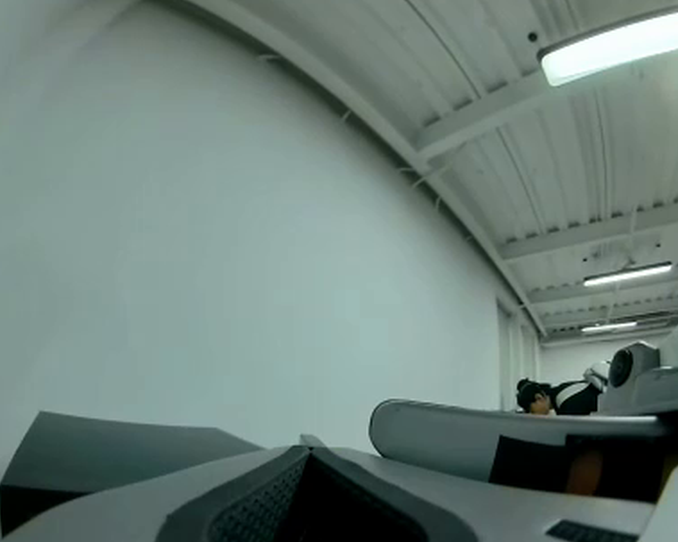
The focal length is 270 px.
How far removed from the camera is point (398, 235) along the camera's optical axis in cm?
160.8

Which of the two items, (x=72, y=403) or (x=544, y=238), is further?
(x=544, y=238)

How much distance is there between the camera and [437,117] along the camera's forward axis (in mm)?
1674

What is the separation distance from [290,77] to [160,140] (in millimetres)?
859

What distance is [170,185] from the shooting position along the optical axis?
2.348 feet

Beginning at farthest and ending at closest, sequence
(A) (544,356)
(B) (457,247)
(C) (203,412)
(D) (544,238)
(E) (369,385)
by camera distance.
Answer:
(A) (544,356) > (D) (544,238) > (B) (457,247) > (E) (369,385) > (C) (203,412)

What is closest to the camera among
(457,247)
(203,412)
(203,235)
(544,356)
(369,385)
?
(203,412)

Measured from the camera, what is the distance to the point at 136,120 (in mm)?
668

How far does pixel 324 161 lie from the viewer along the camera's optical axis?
1.28 meters

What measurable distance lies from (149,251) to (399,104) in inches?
65.07

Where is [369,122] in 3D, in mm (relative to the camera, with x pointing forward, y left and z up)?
(1519, -188, 867)

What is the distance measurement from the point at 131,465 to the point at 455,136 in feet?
6.64

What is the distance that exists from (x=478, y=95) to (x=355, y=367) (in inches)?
69.01

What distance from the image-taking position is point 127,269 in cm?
58.0

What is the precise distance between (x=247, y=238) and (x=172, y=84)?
0.64 m

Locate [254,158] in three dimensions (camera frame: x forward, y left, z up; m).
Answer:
(0.978, 0.309, 0.438)

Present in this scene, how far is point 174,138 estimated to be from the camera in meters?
0.75

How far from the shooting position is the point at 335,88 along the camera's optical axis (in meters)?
1.32

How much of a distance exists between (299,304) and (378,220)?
743mm

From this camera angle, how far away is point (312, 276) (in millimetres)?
1048

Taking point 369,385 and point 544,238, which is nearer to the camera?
point 369,385

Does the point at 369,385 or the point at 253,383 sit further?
the point at 369,385

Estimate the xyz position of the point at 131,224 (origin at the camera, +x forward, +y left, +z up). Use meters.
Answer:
(0.610, 0.554, 0.147)
